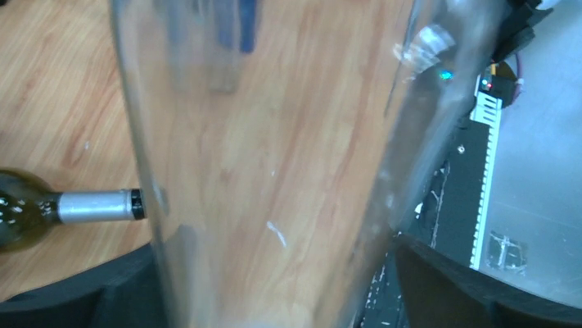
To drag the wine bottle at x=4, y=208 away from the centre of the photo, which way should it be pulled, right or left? Left.
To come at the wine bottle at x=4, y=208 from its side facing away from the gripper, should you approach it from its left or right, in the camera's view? Left.
